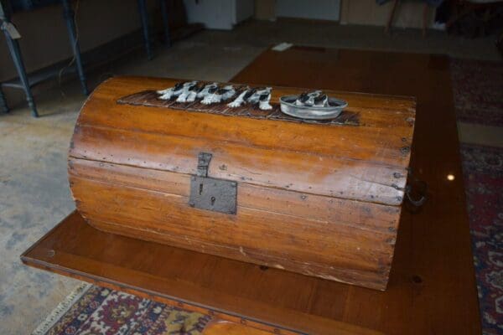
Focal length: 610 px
The physical width of the metal lock plate located at (211,189) comes out to 0.3 feet.
The metal lock plate located at (211,189) sits 4.3 feet from the camera.
Lengthwise, the metal lock plate located at (211,189) comes in at around 0.5 feet.
The antique wooden chest located at (245,175) is at a depth of 4.2 feet.
The real-world length of the antique wooden chest located at (245,175) comes to approximately 2.4 feet.
